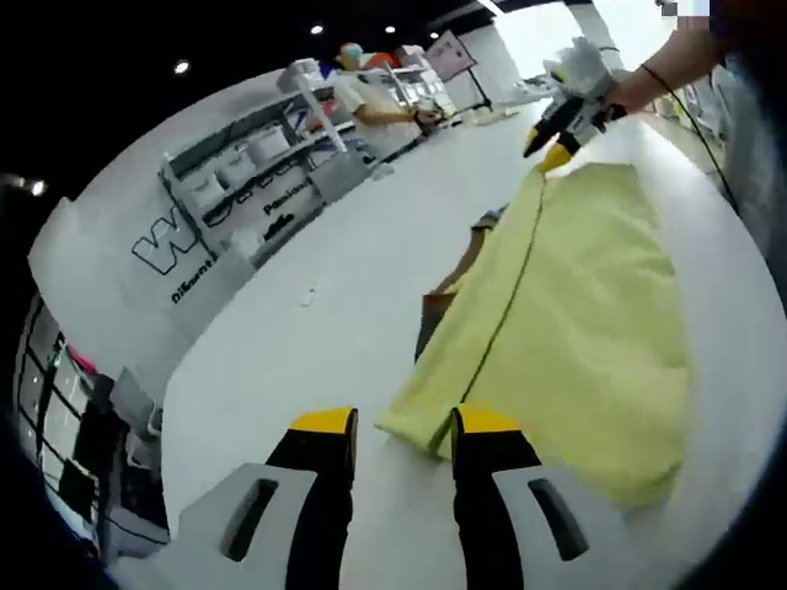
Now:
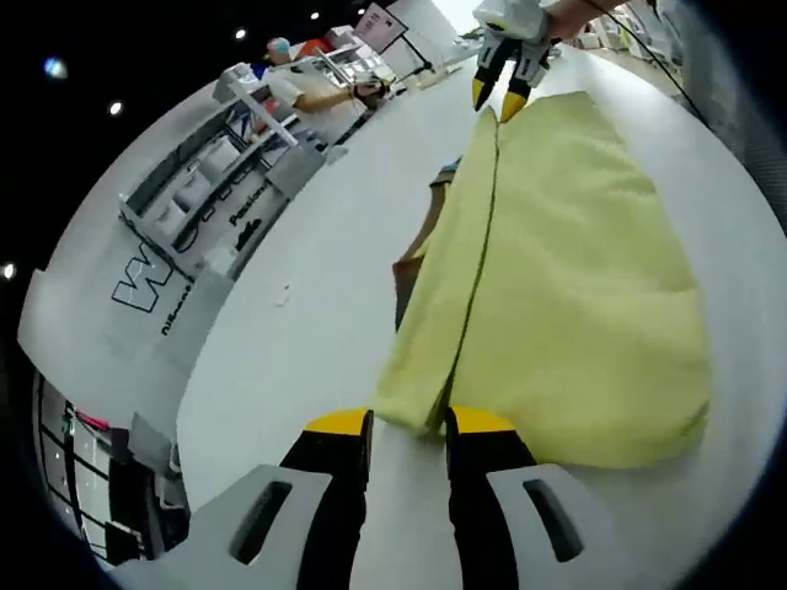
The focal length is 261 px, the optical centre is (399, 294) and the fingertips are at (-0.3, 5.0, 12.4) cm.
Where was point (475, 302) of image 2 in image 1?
[492, 350]
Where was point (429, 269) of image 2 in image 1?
[458, 308]
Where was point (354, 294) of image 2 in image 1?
[380, 314]
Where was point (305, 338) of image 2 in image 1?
[323, 343]
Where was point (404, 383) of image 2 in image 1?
[416, 406]
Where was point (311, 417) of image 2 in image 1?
[297, 414]
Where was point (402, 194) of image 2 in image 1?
[442, 229]
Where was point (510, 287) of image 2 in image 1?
[528, 340]
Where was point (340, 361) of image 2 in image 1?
[354, 372]
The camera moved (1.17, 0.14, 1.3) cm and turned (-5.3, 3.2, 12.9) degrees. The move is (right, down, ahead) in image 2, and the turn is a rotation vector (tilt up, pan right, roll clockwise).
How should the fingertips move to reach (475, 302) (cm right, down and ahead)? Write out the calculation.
Match in image 1: (492, 350)
Lens distortion: small
Without the rotation = (492, 350) rotated by (5.3, -3.2, -12.9) degrees = (482, 305)
Disparity in x = 482 - 475 = 7 px, too small to triangulate
Estimated depth: about 14.9 cm
Right of the camera = (x - centre x) * depth / focal length = (475 - 399) * 14.9 / 261 = 4.3 cm
Down from the camera = (y - centre y) * depth / focal length = (302 - 294) * 14.9 / 261 = 0.5 cm
Offset = (right, down, depth) - fingertips = (4.3, 0.5, 14.9) - (-0.3, 5.0, 12.4) = (4.6, -4.5, 2.5) cm
Would closing now pinch that exact spot? no
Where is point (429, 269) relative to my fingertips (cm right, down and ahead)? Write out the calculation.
Match in image 1: (458, 308)
Lens distortion: small
Without the rotation = (458, 308) rotated by (5.3, -3.2, -12.9) degrees = (442, 272)
Disparity in x = 442 - 429 = 13 px
Pixels from centre = 442 - 399 = 43 px
Depth = (focal length * move right - pixels from centre * move ahead) / disparity = (261 * 1.17 - 43 * 1.3) / 13 = (305.37 - 55.9) / 13 = 249.47 / 13 = 19.2 cm
Right of the camera = (x - centre x) * depth / focal length = (429 - 399) * 19.2 / 261 = 2.2 cm
Down from the camera = (y - centre y) * depth / focal length = (269 - 294) * 19.2 / 261 = -1.8 cm
Offset = (right, down, depth) - fingertips = (2.2, -1.8, 19.2) - (-0.3, 5.0, 12.4) = (2.5, -6.8, 6.8) cm
Would closing now pinch that exact spot? no
